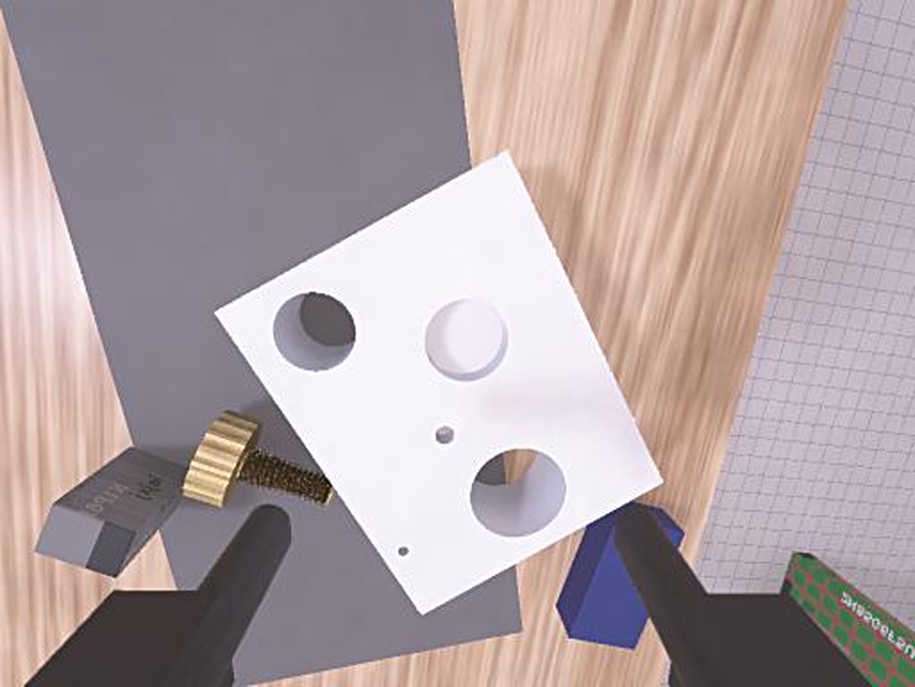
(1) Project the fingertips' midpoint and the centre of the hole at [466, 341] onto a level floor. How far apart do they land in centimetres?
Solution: 3.5
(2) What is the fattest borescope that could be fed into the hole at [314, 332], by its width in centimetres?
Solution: 3.8
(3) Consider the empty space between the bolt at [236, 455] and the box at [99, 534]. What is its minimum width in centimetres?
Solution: 0.9
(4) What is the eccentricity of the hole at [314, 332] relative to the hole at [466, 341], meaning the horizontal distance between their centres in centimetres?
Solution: 7.1
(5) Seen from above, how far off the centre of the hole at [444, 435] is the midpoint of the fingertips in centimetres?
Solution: 1.9
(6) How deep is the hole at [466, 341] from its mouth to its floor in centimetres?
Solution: 1.5
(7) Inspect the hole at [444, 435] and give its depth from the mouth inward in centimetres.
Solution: 1.2
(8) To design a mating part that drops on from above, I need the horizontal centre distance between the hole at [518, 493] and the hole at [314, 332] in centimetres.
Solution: 13.2
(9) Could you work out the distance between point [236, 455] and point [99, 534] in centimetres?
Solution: 6.6
